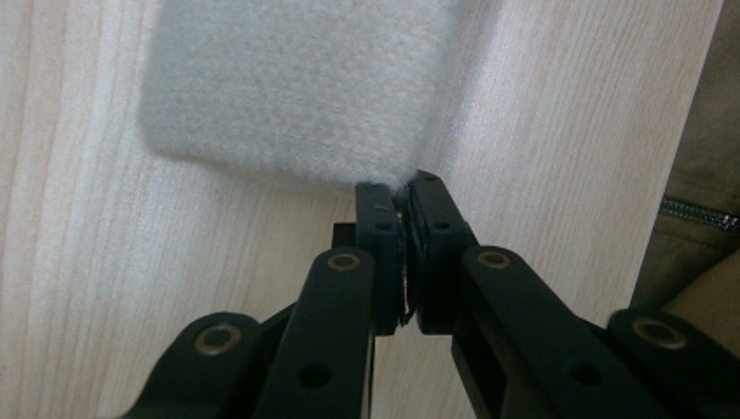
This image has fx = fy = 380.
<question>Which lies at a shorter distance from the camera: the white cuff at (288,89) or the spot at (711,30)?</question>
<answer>the white cuff at (288,89)</answer>
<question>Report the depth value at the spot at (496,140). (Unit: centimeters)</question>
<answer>13.3 cm</answer>
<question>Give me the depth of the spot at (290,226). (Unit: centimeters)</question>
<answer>13.0 cm</answer>
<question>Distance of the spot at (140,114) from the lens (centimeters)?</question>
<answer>12.4 cm</answer>
